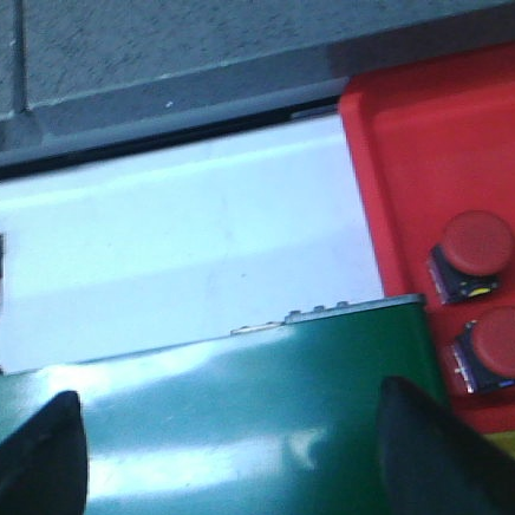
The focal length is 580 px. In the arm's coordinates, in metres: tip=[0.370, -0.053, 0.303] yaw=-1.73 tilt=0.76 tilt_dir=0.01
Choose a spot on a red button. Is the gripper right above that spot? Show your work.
Red button: pixel (478, 239)
Where the gripper would land: (304, 477)
Gap right in the picture ≈ 0.103 m
Gap up in the picture ≈ 0.119 m
Picture right, in the arm's axes = (cos(yaw), sin(yaw)) = (cos(-1.73), sin(-1.73)) = (-0.159, -0.987)
Picture up, in the arm's axes = (-sin(yaw), cos(yaw)) = (0.987, -0.159)
Move = gap right × picture right + gap up × picture up = 0.103 × (-0.159, -0.987) + 0.119 × (0.987, -0.159) = (0.101, -0.121) m
Goal = tip + move = (0.370, -0.053) + (0.101, -0.121) = (0.471, -0.174) m
Distance to move = √(0.101² + (-0.121)²) = 0.158 m
Lined up (within 0.02 m)? 0.158 ≥ 0.02, so no
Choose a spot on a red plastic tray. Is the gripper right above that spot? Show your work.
Red plastic tray: pixel (496, 129)
Where the gripper would land: (304, 477)
Gap right in the picture ≈ 0.148 m
Gap up in the picture ≈ 0.231 m
Picture right, in the arm's axes = (cos(yaw), sin(yaw)) = (cos(-1.73), sin(-1.73)) = (-0.159, -0.987)
Picture up, in the arm's axes = (-sin(yaw), cos(yaw)) = (0.987, -0.159)
Move = gap right × picture right + gap up × picture up = 0.148 × (-0.159, -0.987) + 0.231 × (0.987, -0.159) = (0.204, -0.183) m
Goal = tip + move = (0.370, -0.053) + (0.204, -0.183) = (0.574, -0.236) m
Distance to move = √(0.204² + (-0.183)²) = 0.274 m
Lined up (within 0.02 m)? 0.274 ≥ 0.02, so no
